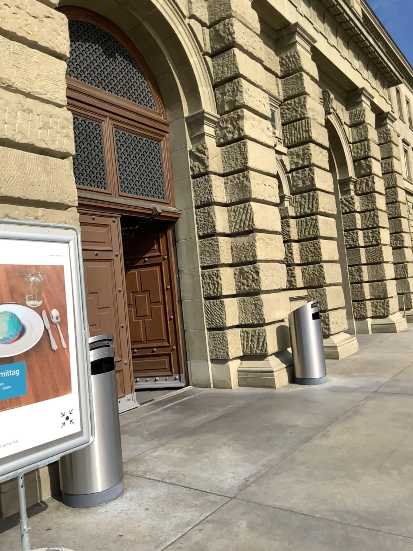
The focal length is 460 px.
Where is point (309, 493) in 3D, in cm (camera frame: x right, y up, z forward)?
(77, -164, 335)

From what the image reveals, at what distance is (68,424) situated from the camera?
2803mm

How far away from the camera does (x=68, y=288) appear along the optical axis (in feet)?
9.47

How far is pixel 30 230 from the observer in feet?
9.04

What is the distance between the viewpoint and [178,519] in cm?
307

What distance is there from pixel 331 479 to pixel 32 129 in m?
3.91

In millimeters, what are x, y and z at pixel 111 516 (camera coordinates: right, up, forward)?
(-646, -1701, 3146)

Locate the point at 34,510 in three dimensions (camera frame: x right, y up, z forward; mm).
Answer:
(-1253, -1761, 3344)

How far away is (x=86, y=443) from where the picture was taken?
2.93 meters

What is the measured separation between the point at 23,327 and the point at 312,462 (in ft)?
8.61

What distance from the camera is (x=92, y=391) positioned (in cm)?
296

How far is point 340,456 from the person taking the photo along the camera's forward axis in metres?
3.86

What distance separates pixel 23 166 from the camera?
4.05 m

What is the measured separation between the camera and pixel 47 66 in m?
4.41
